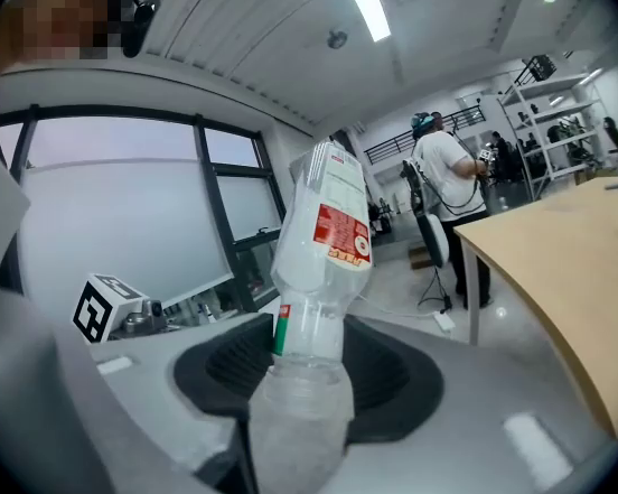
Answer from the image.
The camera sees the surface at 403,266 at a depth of 2.36 m.
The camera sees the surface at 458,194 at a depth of 0.88 m.
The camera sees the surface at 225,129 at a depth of 1.71 m.
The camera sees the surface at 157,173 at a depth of 1.09 m.
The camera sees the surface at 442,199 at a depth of 0.95 m.
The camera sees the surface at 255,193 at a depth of 1.96 m.
